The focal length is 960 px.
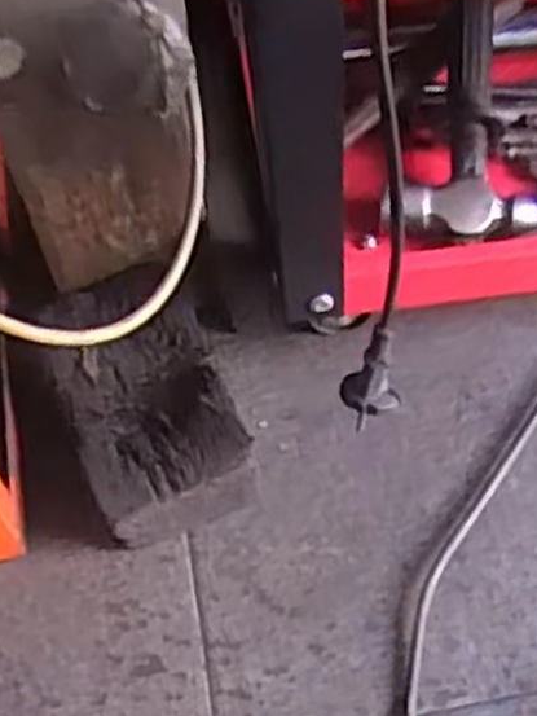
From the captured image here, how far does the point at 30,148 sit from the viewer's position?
59.6 cm

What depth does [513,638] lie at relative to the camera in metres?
0.58

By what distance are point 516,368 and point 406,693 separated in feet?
0.83

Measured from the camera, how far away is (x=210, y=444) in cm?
60.6

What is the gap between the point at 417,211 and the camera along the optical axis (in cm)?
66.5

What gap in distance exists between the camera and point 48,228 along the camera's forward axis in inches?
25.74

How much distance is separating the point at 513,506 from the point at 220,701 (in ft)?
0.76

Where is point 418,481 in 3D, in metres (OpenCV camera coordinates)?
(0.103, 0.085, 0.650)

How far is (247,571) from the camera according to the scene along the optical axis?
0.62 metres

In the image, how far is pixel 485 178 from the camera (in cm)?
67.0

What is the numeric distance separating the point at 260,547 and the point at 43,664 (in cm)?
15.6

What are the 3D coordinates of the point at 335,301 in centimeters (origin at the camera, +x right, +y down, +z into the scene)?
(4.5, -3.4, 64.4)

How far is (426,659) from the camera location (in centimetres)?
57.3

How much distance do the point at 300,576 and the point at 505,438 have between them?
0.17 m

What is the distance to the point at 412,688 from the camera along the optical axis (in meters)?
0.56

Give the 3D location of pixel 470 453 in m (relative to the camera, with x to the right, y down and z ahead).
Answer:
(0.140, 0.067, 0.657)

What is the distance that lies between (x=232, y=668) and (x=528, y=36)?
0.51 meters
